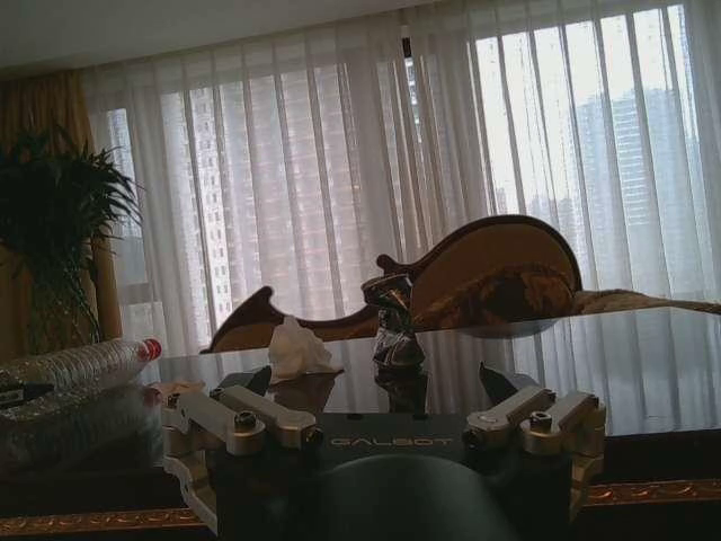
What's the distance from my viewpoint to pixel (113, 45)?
2.32m

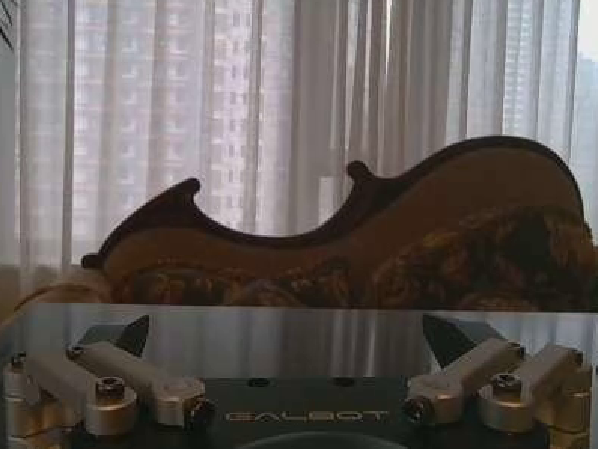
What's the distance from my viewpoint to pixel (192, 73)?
2.42m

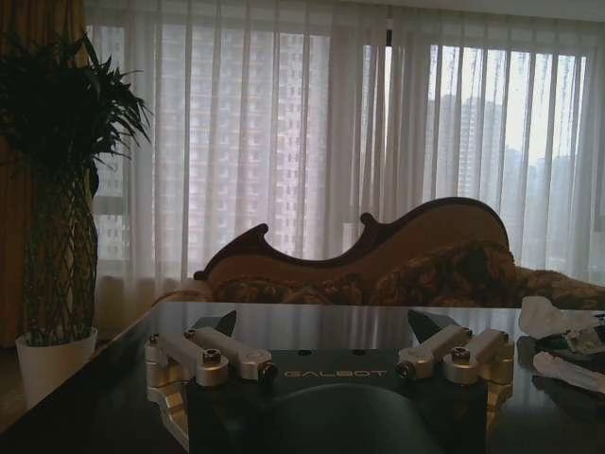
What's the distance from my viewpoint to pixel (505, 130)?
2.63m

